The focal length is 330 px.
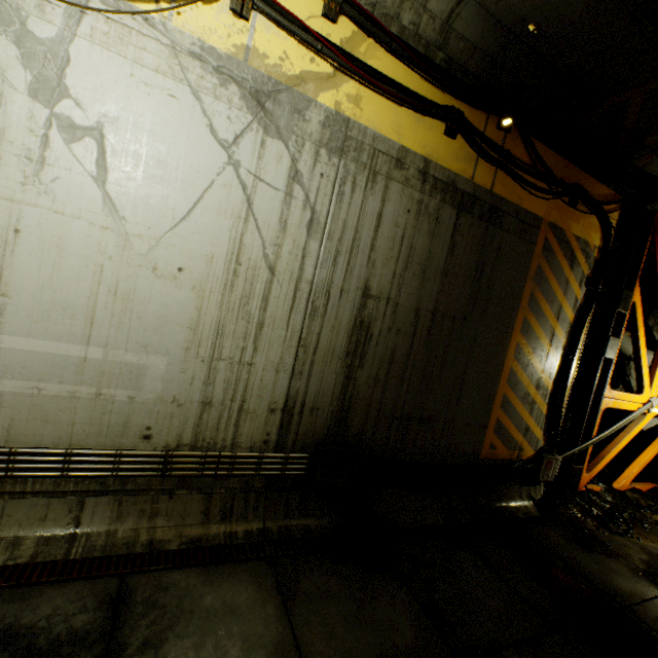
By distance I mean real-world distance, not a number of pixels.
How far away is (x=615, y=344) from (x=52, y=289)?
32.2ft

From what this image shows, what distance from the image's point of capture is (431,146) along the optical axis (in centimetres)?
466

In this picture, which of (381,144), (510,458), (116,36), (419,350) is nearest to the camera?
(116,36)

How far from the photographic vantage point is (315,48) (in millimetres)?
3809

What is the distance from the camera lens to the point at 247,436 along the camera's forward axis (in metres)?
4.21

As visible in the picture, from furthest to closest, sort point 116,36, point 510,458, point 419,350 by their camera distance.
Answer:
1. point 510,458
2. point 419,350
3. point 116,36

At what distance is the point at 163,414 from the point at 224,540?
66.0 inches

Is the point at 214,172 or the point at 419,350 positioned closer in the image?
the point at 214,172

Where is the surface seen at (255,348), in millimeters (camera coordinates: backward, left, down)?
(-4082, 912, 236)

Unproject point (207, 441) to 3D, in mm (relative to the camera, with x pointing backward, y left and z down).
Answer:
(-4016, 1487, 1374)

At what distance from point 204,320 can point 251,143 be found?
208 cm

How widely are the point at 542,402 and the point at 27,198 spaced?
326 inches

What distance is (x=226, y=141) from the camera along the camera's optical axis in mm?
3619

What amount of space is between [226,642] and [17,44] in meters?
5.48

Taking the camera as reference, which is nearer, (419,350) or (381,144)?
(381,144)

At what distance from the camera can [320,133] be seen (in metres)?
4.01

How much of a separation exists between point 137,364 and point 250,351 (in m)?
1.22

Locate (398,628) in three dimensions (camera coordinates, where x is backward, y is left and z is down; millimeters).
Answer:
(-3324, -701, 3028)

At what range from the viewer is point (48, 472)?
3395 millimetres

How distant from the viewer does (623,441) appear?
807 centimetres

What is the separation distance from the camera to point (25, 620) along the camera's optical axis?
265cm

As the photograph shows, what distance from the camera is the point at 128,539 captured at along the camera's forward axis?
141 inches

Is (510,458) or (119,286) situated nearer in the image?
(119,286)
